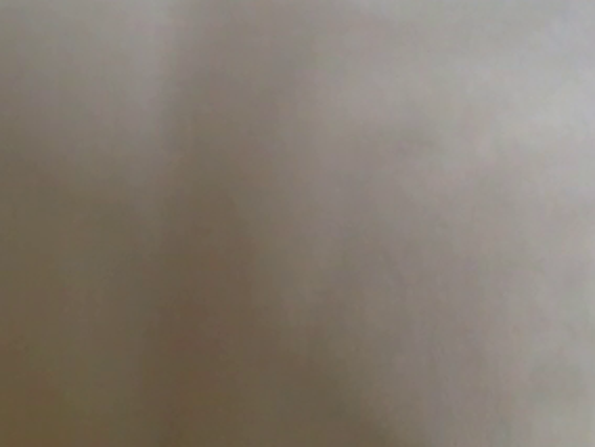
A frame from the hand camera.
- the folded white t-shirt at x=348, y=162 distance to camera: 12.6 centimetres
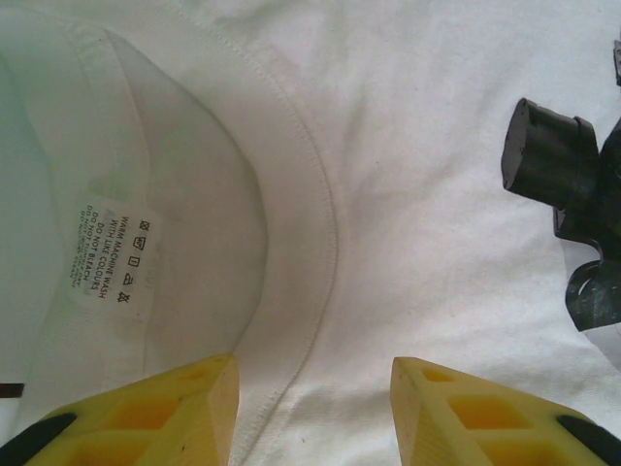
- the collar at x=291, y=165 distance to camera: 12.7 centimetres
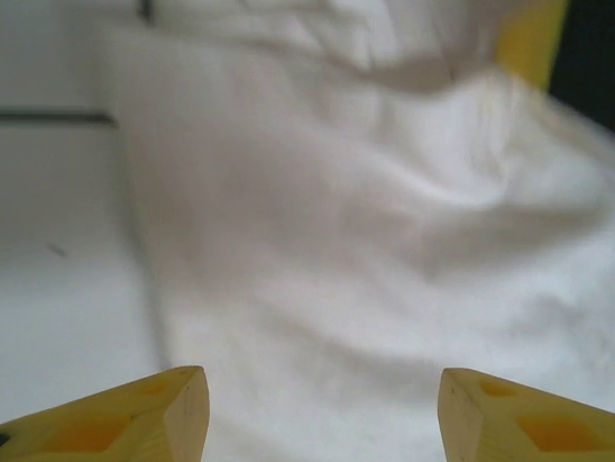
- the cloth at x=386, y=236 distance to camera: 19.0 centimetres
